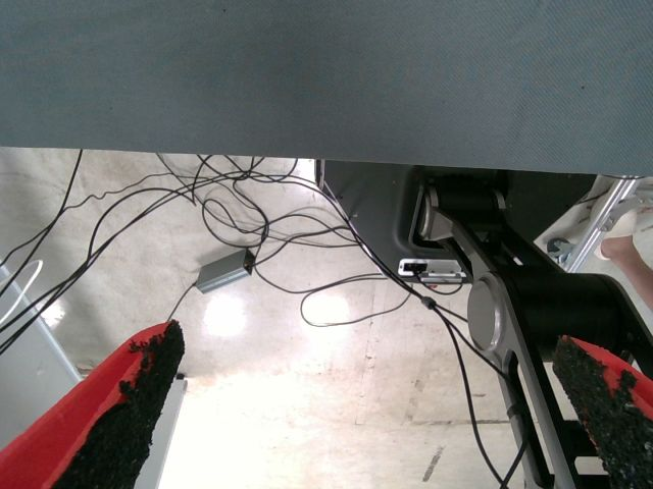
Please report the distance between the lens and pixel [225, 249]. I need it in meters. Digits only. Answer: 1.412
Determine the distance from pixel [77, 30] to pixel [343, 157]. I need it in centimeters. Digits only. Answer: 12.1
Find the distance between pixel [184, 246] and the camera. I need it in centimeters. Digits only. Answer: 140.5
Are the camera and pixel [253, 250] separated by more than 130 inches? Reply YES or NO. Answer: NO
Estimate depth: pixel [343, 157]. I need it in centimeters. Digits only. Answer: 19.5
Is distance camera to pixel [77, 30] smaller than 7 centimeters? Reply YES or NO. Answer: NO
